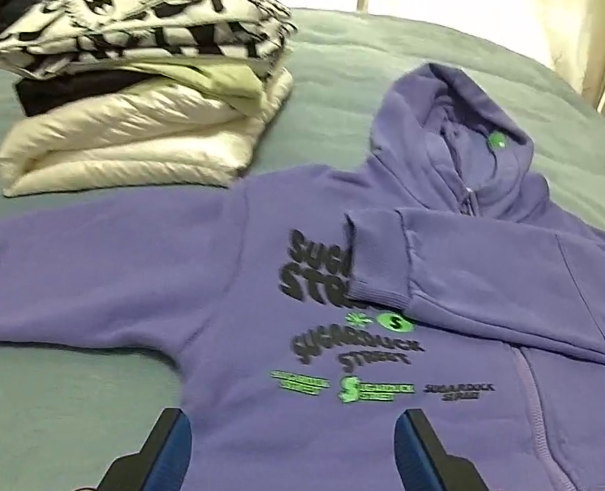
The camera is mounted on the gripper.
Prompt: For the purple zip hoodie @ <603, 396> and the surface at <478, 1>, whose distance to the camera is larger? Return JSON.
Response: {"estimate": "surface at <478, 1>"}

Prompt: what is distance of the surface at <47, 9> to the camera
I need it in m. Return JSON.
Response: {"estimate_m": 0.36}

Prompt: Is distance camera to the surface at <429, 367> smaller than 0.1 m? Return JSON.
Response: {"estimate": false}

